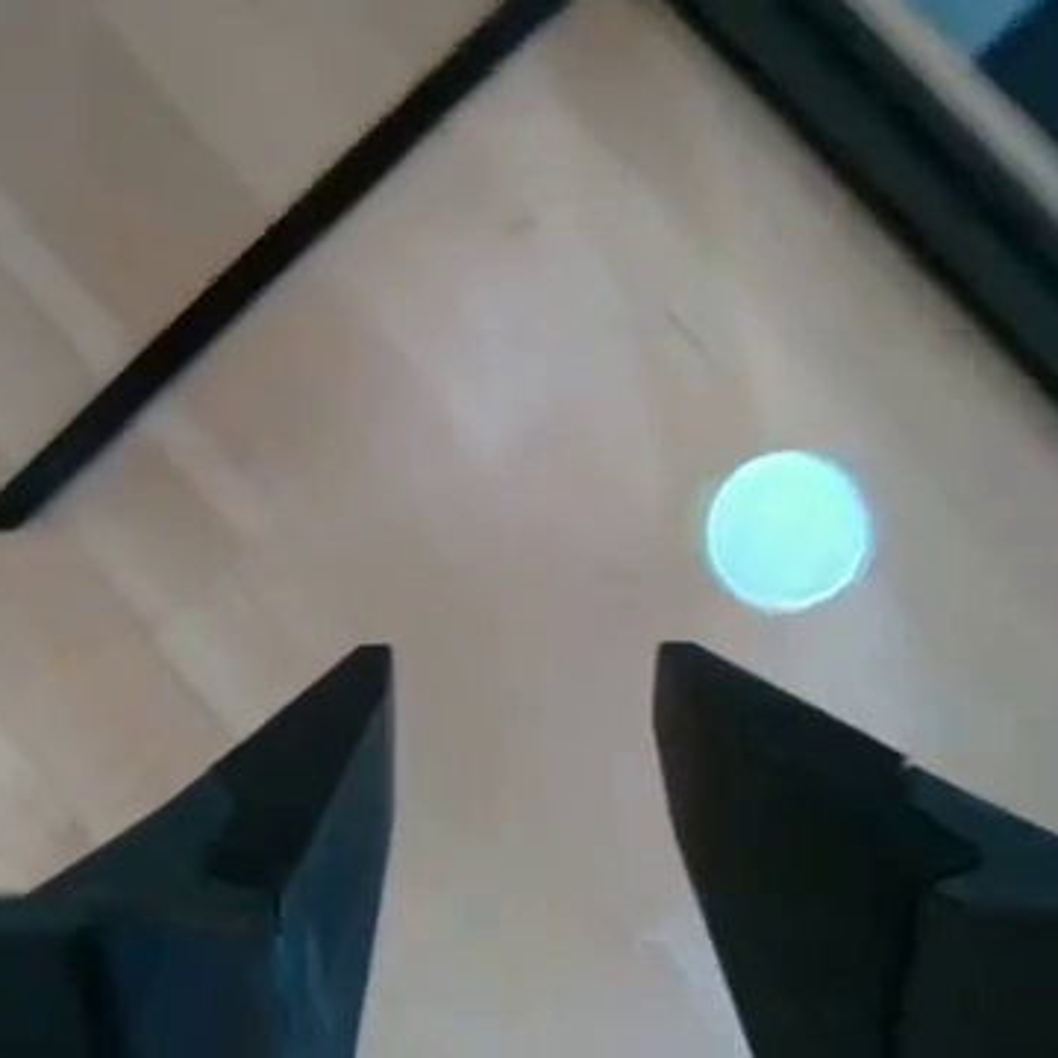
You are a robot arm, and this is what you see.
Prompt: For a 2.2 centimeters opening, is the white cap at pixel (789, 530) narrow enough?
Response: Nope.

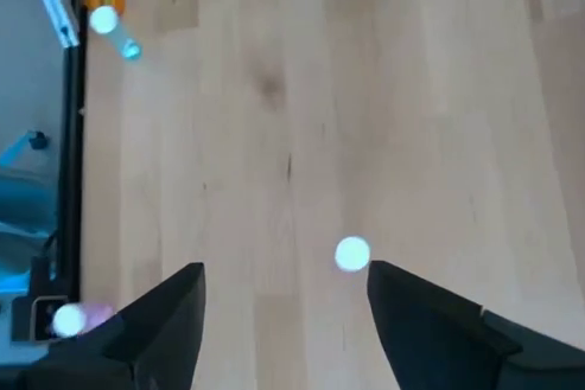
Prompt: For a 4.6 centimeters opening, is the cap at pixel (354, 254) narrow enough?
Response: Yep.

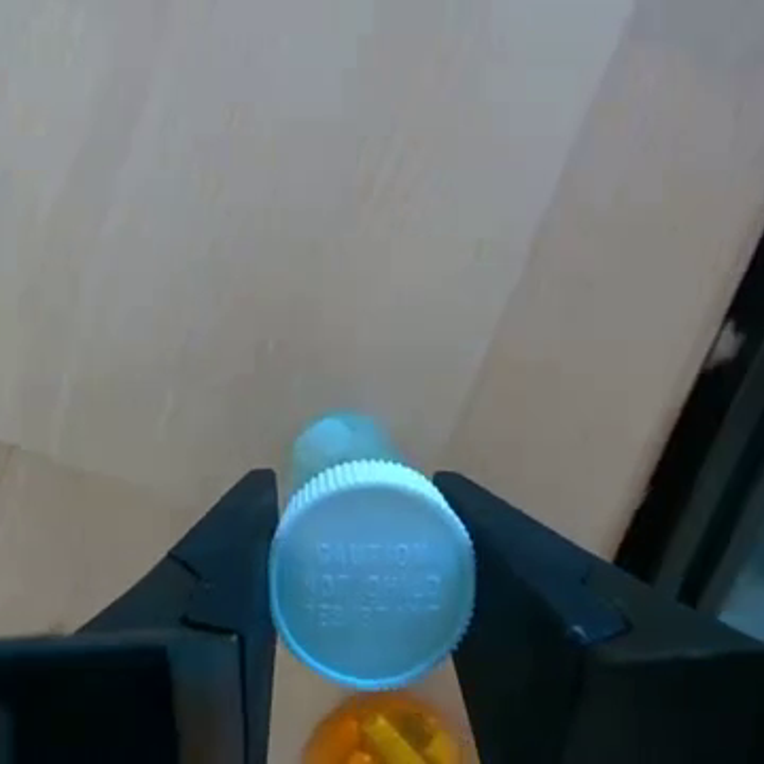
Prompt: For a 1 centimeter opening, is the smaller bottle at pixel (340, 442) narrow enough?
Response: Nope.

